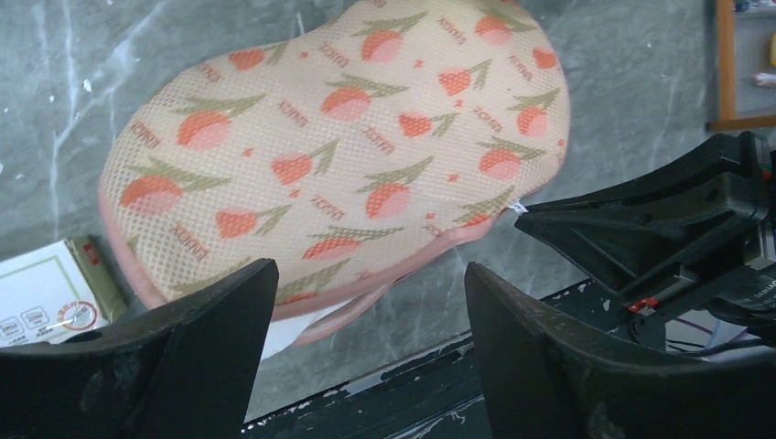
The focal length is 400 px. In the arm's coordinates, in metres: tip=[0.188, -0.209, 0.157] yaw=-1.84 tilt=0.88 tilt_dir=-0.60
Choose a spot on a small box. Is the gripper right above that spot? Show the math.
Small box: at (60, 296)
Spot straight below the gripper: (325, 243)
Error right in the picture ~ -0.136 m
Error up in the picture ~ -0.029 m
Picture right, in the arm's axes = (cos(yaw), sin(yaw)) = (cos(-1.84), sin(-1.84)) = (-0.266, -0.964)
Picture up, in the arm's axes = (-sin(yaw), cos(yaw)) = (0.964, -0.266)
Move = error right * picture right + error up * picture up = -0.136 * (-0.266, -0.964) + (-0.029) * (0.964, -0.266) = (0.008, 0.139) m
Target = tip + move = (0.188, -0.209) + (0.008, 0.139) = (0.196, -0.070) m
Distance to move = sqrt(0.008**2 + 0.139**2) = 0.139 m
Lined up (within 0.02 m)? 0.139 >= 0.02, so no
